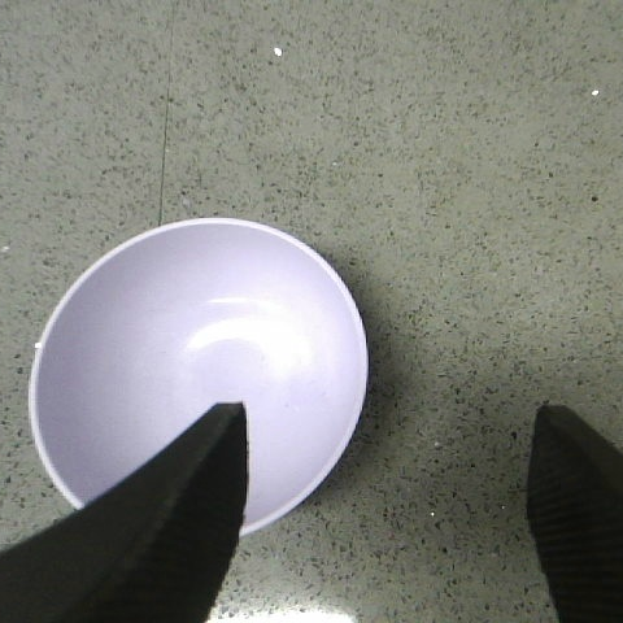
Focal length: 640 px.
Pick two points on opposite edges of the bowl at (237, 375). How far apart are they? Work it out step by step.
Real size: about 13.6 cm
Opposite edges: (37, 344), (364, 395)
Size in the image = sqrt((364 - 37)^2 + (395 - 344)^2) = 331 px
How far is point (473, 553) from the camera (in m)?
0.289
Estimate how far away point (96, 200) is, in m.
0.352
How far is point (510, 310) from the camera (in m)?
0.330
